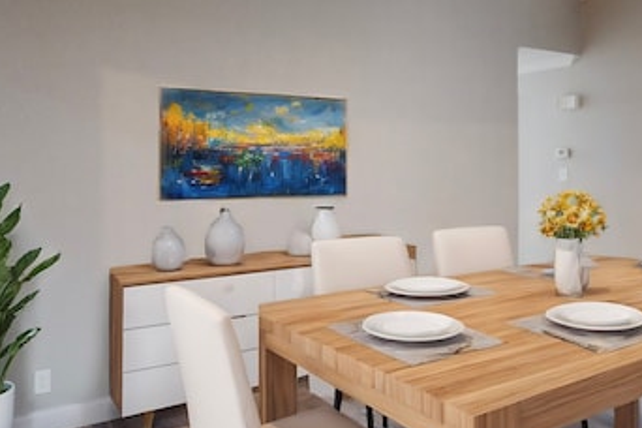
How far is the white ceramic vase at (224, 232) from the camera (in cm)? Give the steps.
Endpoints: (224, 206), (224, 265)
True span ≈ 30.2 cm
Apparent span = 265 - 206 = 59 px
Focal length ≈ 610 px
Distance from the camera = focal length · true span / apparent span = 610 · 30.2 / 59 = 312.2 cm
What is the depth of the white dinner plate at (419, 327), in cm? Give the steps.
Endpoints: (360, 326), (464, 326)
True span ≈ 28.6 cm
Apparent span = 464 - 360 = 104 px
Distance from the camera = focal length · true span / apparent span = 610 · 28.6 / 104 = 167.8 cm
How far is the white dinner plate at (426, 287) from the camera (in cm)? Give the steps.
Endpoints: (383, 287), (470, 287)
True span ≈ 30.9 cm
Apparent span = 470 - 383 = 87 px
Distance from the camera = focal length · true span / apparent span = 610 · 30.9 / 87 = 216.7 cm
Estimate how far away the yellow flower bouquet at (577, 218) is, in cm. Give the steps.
Endpoints: (538, 216), (607, 216)
True span ≈ 24.3 cm
Apparent span = 607 - 538 = 69 px
Distance from the camera = focal length · true span / apparent span = 610 · 24.3 / 69 = 214.8 cm
